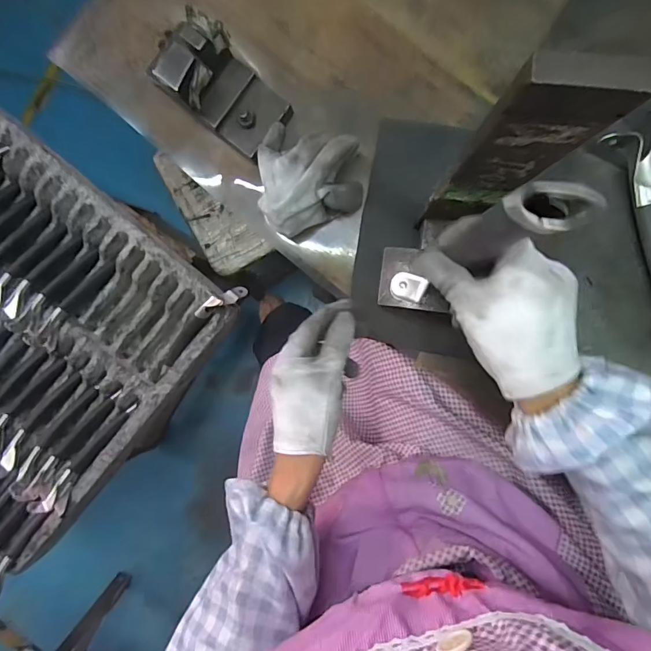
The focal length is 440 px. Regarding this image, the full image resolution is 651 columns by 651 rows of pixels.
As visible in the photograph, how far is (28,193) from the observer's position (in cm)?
71.3

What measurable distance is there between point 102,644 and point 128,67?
64.92 inches

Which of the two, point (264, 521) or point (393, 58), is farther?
point (393, 58)

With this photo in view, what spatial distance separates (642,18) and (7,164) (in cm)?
84.6

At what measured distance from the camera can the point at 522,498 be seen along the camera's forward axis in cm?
41.5

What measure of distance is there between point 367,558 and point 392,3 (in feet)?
1.70

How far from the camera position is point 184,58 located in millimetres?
362

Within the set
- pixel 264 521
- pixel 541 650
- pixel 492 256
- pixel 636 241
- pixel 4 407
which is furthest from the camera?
pixel 4 407

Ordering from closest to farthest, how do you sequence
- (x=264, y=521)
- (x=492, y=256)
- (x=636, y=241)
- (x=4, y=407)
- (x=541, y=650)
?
(x=541, y=650) → (x=492, y=256) → (x=264, y=521) → (x=636, y=241) → (x=4, y=407)

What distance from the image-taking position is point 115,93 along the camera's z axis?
43.0 centimetres

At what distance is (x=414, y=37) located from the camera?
0.42 metres

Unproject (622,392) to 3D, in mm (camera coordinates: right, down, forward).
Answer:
(185, 42, 274)

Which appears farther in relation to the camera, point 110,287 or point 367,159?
point 110,287

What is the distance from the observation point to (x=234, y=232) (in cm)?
83.5

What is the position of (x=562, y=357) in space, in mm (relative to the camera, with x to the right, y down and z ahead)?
(145, 19, 269)

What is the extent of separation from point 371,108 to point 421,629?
41.8 centimetres

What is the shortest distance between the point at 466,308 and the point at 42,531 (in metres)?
0.74

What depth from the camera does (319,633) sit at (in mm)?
278

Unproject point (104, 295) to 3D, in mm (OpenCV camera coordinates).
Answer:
(-353, -48, 705)

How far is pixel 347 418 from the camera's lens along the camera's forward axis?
579mm

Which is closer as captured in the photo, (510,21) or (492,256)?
(492,256)

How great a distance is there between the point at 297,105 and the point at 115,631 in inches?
66.11

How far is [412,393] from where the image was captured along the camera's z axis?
18.62 inches
